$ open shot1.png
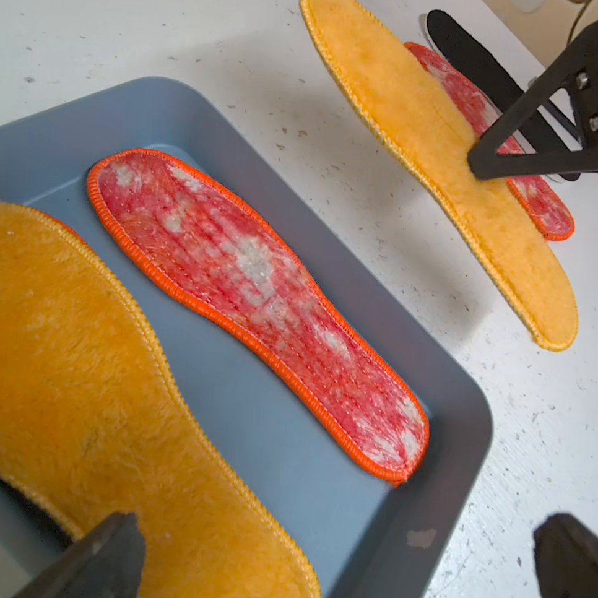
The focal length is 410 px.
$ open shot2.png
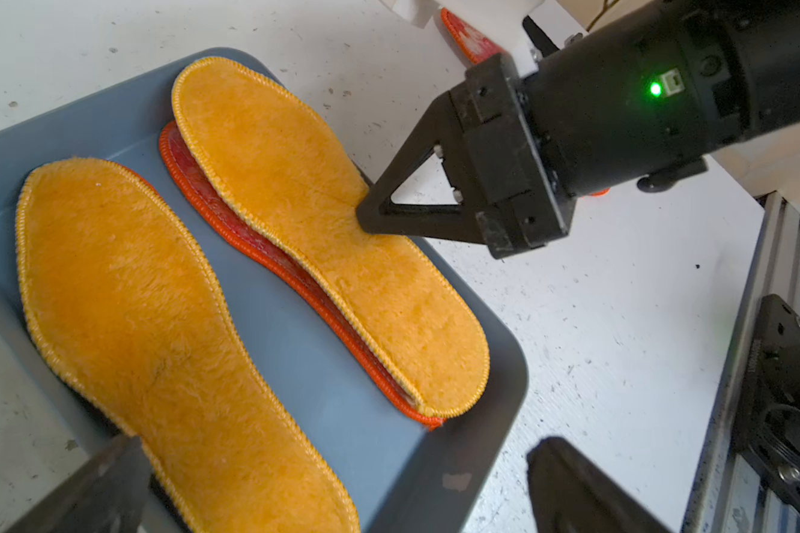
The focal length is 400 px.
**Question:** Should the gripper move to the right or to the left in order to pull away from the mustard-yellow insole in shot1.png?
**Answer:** left

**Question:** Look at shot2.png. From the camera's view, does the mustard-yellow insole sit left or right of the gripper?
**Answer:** left

